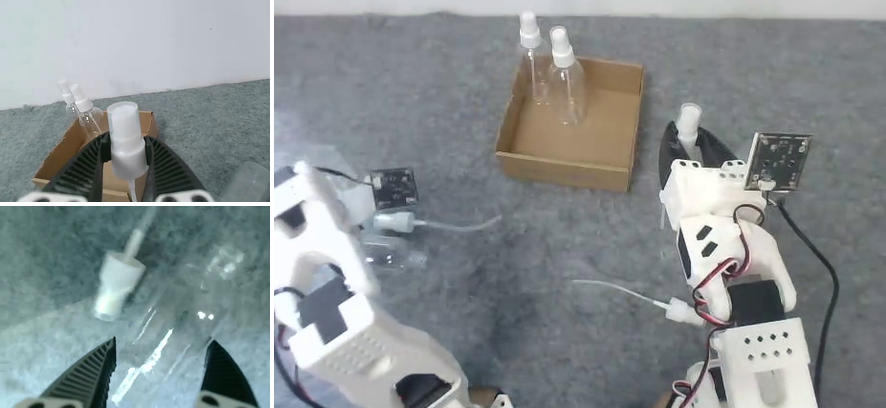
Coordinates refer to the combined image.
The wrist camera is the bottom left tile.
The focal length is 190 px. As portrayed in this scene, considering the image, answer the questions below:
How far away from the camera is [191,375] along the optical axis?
0.151 m

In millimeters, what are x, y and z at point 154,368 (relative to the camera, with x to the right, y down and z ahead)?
(16, 48, 153)

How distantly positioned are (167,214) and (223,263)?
0.044 meters

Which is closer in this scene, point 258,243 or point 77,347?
point 258,243

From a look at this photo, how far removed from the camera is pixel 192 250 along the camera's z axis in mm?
114

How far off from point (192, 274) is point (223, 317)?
0.126ft

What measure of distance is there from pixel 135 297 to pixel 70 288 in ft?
0.149

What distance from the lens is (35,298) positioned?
0.138 m

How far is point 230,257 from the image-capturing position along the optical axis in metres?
0.114

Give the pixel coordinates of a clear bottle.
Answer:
(177, 328)

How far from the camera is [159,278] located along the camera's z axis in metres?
0.123

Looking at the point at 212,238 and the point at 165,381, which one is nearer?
the point at 212,238

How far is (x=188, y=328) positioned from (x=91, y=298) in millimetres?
72

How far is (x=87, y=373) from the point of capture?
9.2 cm

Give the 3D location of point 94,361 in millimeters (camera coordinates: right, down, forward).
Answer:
(-21, 28, 100)

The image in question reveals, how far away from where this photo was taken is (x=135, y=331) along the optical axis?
0.141 m

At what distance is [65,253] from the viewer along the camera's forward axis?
122mm
